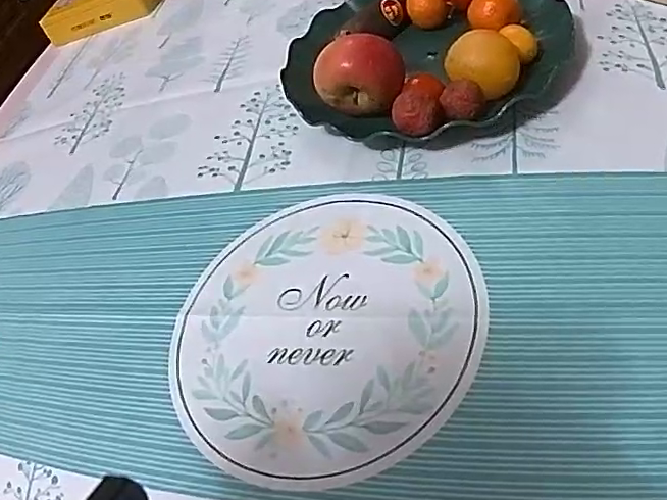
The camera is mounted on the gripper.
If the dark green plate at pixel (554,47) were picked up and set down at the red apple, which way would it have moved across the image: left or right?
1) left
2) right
1
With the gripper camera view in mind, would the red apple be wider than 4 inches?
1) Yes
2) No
2
